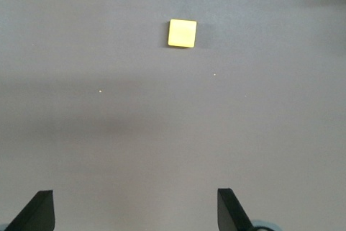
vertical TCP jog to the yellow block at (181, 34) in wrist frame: up 13.1 cm
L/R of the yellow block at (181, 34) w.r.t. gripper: right
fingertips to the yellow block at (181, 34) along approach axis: 40.4 cm
